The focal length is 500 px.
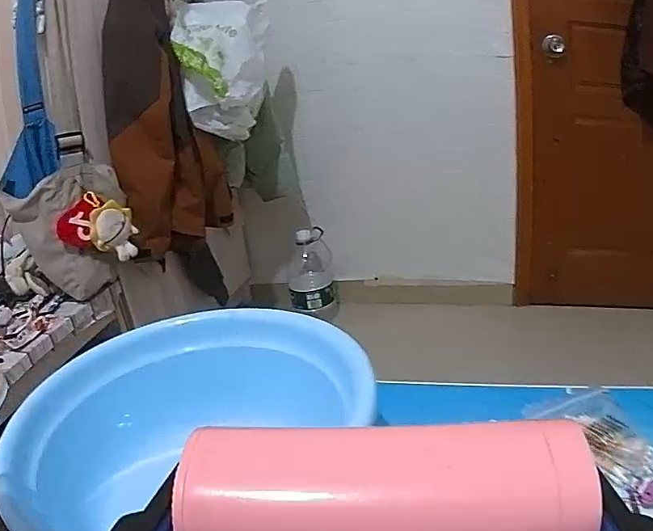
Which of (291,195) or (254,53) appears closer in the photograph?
(254,53)

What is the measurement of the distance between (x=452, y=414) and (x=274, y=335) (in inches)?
6.25

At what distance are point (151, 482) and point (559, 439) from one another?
0.344 metres

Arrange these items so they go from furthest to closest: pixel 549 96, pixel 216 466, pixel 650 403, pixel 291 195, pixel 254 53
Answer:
pixel 291 195 → pixel 549 96 → pixel 254 53 → pixel 650 403 → pixel 216 466

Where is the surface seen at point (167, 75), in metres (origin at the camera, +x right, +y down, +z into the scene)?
(-0.368, -0.438, 1.038)

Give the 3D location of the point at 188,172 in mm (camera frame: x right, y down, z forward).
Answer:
(-337, -230, 1166)

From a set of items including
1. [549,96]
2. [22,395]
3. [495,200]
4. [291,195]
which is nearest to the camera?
[22,395]

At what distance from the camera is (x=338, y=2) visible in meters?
1.458

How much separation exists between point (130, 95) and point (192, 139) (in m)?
0.194

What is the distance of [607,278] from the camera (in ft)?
4.961

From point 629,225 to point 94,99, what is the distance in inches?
63.54

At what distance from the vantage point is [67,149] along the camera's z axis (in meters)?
1.009

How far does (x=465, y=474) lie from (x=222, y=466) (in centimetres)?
5.0

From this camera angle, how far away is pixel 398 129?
1570mm

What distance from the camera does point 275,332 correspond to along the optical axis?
0.377 m

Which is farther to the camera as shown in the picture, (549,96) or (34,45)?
(549,96)

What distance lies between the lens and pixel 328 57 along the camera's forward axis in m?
1.540

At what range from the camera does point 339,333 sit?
339 mm

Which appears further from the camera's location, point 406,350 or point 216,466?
point 406,350

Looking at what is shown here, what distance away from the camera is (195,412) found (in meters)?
0.392

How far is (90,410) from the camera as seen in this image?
0.353 m

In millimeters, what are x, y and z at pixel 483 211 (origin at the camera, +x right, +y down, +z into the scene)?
(516, -187, 1584)

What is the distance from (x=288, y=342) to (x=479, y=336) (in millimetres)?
1265
